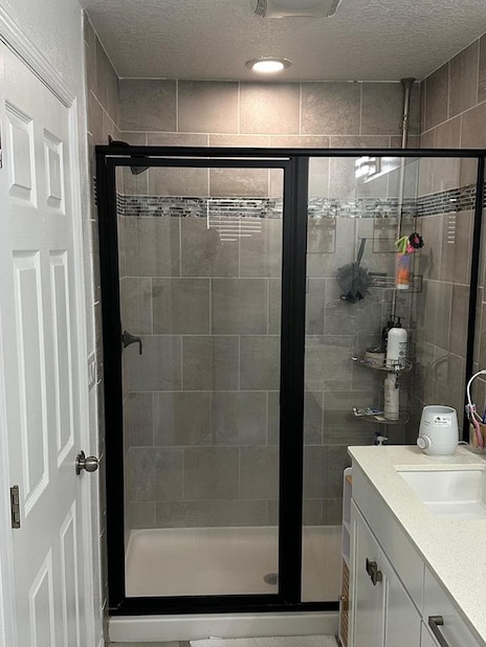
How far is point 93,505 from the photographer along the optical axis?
228 cm

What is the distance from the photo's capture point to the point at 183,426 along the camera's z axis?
8.86ft

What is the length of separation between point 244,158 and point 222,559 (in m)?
1.74

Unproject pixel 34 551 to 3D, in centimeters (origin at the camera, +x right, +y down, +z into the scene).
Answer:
(-52, 57, 153)

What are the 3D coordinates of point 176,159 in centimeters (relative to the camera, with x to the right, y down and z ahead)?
(-26, -63, 241)

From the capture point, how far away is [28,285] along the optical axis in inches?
59.3

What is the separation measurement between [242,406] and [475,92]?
1.59 m

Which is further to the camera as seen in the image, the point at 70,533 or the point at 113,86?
the point at 113,86

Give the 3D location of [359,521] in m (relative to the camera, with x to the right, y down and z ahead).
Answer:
(0.40, 0.68, 2.12)

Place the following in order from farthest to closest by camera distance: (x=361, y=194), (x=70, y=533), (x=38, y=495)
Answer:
(x=361, y=194)
(x=70, y=533)
(x=38, y=495)

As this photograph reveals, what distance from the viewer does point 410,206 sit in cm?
252

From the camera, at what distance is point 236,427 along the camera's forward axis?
2706 mm

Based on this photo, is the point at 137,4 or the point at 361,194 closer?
the point at 137,4

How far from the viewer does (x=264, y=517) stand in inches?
107

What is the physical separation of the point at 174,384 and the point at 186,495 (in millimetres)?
524

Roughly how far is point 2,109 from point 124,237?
1.13m

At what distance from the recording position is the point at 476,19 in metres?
2.24

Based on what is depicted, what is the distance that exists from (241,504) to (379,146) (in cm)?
190

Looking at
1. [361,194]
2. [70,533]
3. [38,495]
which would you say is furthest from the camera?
[361,194]

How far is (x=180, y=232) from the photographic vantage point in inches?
100

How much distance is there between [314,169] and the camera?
8.03ft

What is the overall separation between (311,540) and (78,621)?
107 centimetres

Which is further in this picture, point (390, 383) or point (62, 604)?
point (390, 383)
